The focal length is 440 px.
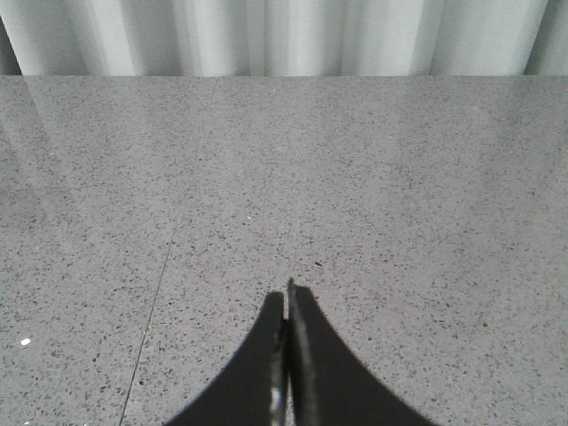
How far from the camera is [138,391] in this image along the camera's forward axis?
27.2cm

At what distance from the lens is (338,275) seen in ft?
1.13

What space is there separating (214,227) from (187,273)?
5.5cm

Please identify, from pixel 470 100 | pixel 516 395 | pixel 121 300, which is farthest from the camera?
pixel 470 100

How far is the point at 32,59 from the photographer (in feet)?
2.02

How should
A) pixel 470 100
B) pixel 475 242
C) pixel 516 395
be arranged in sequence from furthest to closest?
1. pixel 470 100
2. pixel 475 242
3. pixel 516 395

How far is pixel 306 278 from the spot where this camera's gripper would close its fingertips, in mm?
226

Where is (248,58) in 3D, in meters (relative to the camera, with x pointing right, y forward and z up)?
(-0.046, 0.627, 0.207)

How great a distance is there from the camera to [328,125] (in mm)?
522

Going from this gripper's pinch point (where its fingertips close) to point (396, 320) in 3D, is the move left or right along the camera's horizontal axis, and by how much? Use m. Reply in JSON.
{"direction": "right", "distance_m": 0.079}

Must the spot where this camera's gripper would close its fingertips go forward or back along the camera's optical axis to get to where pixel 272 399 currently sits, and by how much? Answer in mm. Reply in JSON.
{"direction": "back", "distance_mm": 49}

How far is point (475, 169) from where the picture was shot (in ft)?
1.49

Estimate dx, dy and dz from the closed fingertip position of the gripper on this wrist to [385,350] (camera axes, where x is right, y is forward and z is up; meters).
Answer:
(0.067, 0.178, -0.067)

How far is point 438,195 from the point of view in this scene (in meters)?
0.42

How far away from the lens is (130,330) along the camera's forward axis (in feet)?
1.00

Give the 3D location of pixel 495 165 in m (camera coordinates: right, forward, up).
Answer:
(0.223, 0.459, 0.039)

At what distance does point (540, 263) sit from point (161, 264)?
30.4cm

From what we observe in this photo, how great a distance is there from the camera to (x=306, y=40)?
0.60 meters

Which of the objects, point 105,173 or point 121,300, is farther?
point 105,173

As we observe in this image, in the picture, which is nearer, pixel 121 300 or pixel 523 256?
pixel 121 300

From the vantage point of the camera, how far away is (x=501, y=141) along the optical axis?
494 mm

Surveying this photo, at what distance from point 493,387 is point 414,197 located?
0.19 meters

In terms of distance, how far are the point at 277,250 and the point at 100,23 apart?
428 millimetres

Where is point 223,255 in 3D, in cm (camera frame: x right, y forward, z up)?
(-4.8, 35.9, -4.3)

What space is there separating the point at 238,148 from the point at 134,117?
14.7 centimetres
